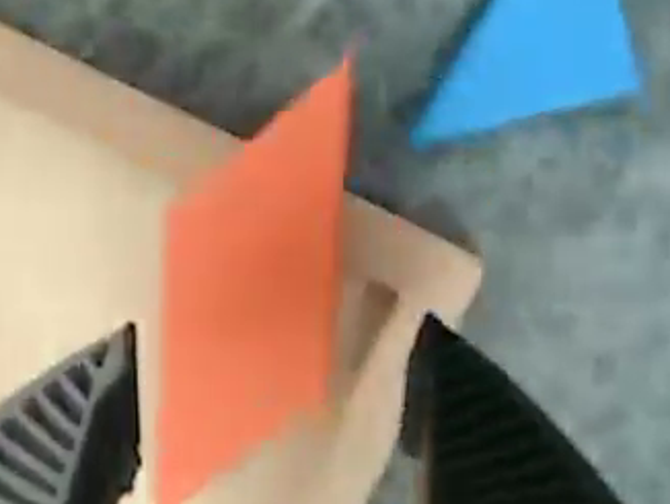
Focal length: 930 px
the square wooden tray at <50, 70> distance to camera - 13.7 centimeters
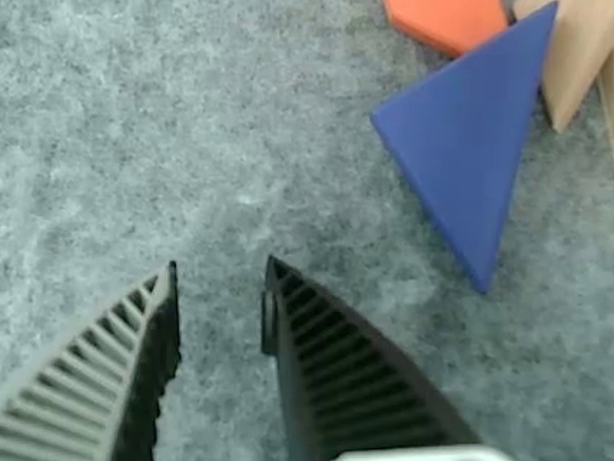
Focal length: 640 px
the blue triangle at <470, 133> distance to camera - 14.6 centimeters
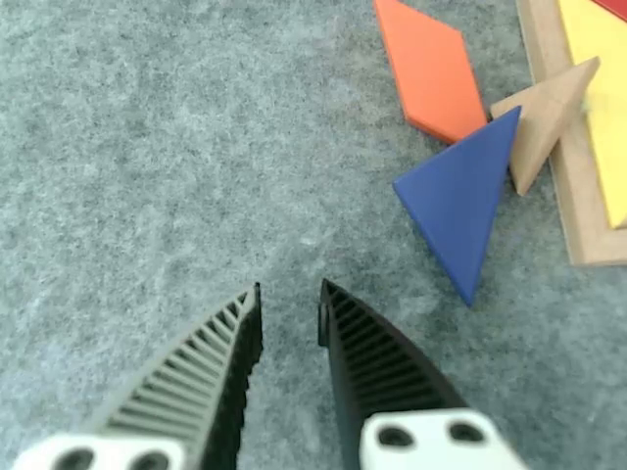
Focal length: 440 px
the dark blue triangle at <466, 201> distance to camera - 14.3 centimeters
